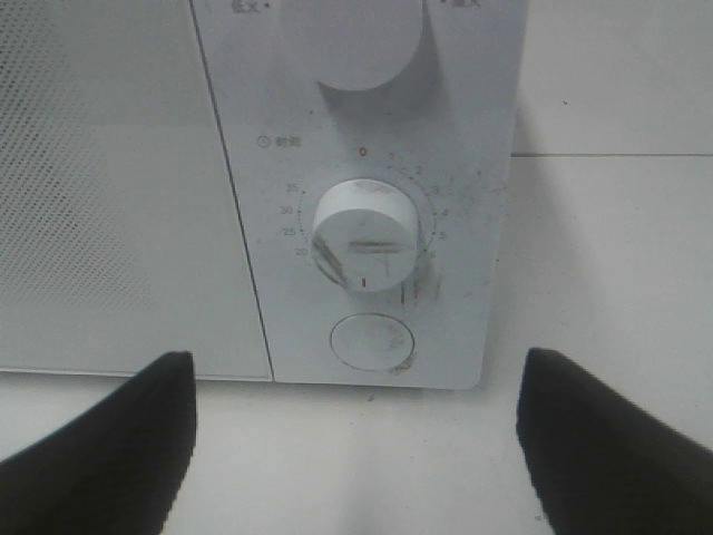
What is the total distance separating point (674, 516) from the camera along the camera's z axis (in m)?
0.068

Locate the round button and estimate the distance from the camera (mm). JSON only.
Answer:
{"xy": [372, 340], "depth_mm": 233}

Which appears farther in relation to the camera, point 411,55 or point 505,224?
point 505,224

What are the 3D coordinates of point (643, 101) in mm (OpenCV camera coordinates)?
(268, -135, 524)

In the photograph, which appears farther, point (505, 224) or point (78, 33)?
point (505, 224)

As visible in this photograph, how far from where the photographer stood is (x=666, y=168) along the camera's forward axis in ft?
1.425

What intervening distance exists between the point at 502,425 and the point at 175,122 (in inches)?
7.47

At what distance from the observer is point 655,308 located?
1.028 feet

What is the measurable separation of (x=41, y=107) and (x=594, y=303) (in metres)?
0.283

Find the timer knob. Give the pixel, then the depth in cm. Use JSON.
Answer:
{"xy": [365, 237], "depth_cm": 18.1}

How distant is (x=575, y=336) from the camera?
29.8cm

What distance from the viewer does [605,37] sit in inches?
26.59

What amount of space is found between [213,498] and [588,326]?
208mm

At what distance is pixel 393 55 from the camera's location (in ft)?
0.470

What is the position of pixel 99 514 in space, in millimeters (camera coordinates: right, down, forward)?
(-35, 37, 78)

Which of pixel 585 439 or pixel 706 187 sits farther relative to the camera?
pixel 706 187

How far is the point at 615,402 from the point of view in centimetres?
9.3

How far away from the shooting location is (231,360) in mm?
250

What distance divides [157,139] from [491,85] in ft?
0.354
